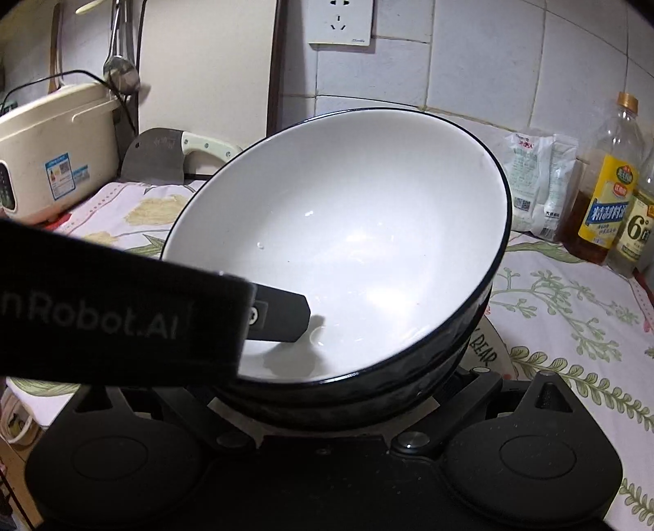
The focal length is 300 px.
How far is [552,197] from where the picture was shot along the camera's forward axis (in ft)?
1.019

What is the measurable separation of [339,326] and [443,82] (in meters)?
0.371

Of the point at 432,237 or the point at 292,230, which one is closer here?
the point at 432,237

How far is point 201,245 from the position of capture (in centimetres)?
11.6

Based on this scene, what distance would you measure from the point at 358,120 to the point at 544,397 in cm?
12.5

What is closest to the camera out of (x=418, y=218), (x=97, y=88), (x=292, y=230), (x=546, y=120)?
(x=418, y=218)

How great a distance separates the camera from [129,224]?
32.5 cm

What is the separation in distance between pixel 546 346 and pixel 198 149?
1.577ft

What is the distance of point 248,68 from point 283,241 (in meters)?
0.342

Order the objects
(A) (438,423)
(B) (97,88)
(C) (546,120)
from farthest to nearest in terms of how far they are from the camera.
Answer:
1. (B) (97,88)
2. (C) (546,120)
3. (A) (438,423)

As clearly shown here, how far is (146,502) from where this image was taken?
0.110ft

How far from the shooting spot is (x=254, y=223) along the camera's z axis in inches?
5.23

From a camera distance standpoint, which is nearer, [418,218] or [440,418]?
[440,418]

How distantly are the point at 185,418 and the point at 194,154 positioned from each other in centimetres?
43.5

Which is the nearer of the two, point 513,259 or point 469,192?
point 469,192

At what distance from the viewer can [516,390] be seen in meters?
0.075

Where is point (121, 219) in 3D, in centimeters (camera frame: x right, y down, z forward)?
(-26.7, -8.6, 33.5)

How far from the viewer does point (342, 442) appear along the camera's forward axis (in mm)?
58

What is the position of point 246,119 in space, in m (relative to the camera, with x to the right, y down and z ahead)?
(-0.104, -0.226, 0.365)

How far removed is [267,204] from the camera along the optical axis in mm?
134

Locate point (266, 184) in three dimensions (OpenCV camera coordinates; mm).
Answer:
(-25, -45, 132)

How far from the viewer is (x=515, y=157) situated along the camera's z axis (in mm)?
303

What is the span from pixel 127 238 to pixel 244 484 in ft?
1.140
